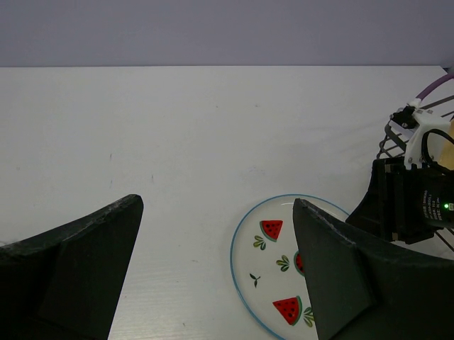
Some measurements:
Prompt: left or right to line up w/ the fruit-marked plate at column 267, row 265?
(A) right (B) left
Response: A

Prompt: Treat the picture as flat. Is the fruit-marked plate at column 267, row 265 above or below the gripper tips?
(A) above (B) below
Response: B

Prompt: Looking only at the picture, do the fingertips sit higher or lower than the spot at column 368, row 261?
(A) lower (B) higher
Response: B

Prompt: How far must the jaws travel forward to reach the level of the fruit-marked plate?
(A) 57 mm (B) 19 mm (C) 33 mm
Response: A

